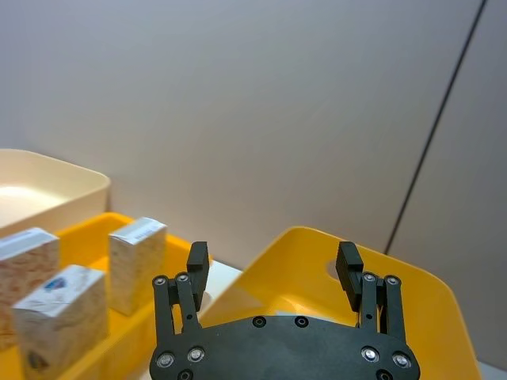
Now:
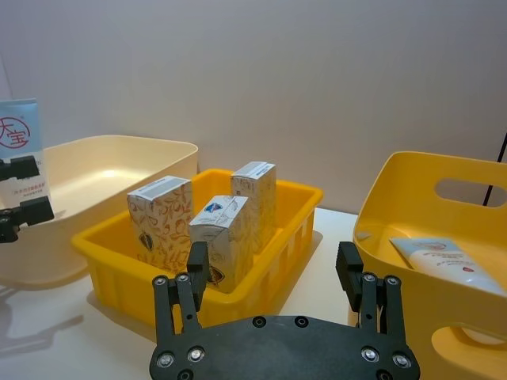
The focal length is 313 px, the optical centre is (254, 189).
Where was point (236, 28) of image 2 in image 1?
[160, 72]
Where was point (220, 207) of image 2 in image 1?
[65, 284]
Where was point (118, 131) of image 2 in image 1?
[31, 146]
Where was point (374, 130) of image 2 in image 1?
[280, 198]
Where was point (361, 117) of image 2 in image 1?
[269, 184]
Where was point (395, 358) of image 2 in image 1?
on the gripper
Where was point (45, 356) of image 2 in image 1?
out of view
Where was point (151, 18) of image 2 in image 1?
[78, 42]
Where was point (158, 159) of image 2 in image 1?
[69, 185]
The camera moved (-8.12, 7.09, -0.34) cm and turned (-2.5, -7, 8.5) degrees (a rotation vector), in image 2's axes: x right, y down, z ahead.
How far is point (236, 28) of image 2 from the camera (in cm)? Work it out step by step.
In image 1: (160, 72)
Lens distortion: small
Corrected for the turn = (160, 72) rotated by (2.5, 7, -8.5) degrees = (182, 72)
Shift in x = 182 - 236 = -54 px
Pixels from centre = 182 - 254 = -72 px
Depth = (focal length * move right - pixels from centre * move ahead) / shift = (313 * (-8.12) - (-72) * (-0.34)) / (-54) = (-2541.56 - 24.48) / (-54) = -2566.04 / (-54) = 47.5 cm
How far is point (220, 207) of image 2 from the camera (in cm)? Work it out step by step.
In image 1: (65, 284)
Lens distortion: small
Corrected for the turn = (65, 284) rotated by (2.5, 7, -8.5) degrees = (129, 286)
Shift in x = 129 - 220 = -91 px
Pixels from centre = 129 - 254 = -125 px
Depth = (focal length * move right - pixels from centre * move ahead) / shift = (313 * (-8.12) - (-125) * (-0.34)) / (-91) = (-2541.56 - 42.5) / (-91) = -2584.06 / (-91) = 28.4 cm
